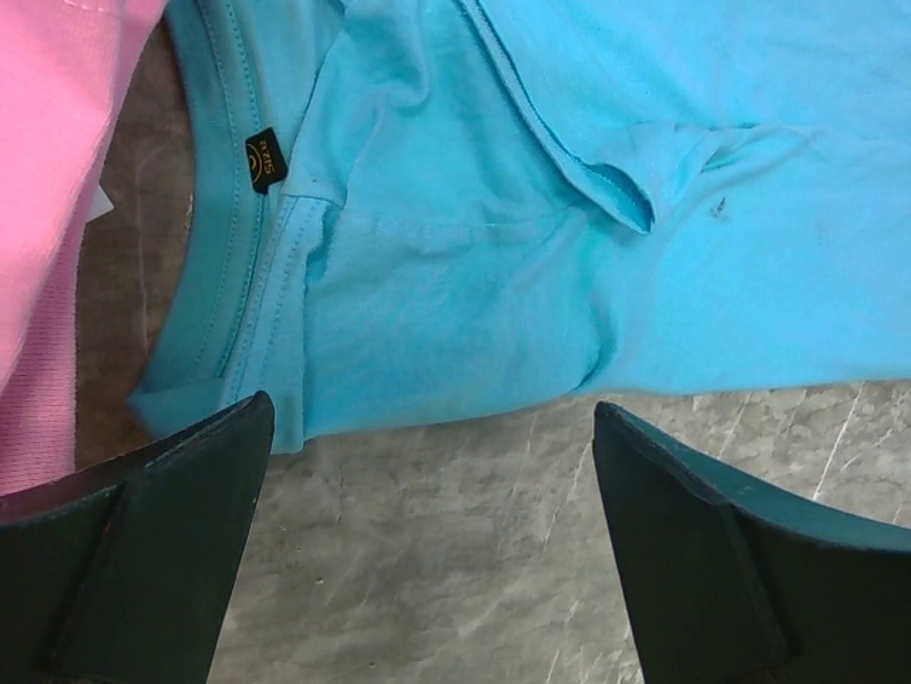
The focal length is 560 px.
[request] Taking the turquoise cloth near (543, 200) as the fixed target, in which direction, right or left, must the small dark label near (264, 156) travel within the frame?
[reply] right
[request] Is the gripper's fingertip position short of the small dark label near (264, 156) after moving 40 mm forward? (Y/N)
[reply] Y
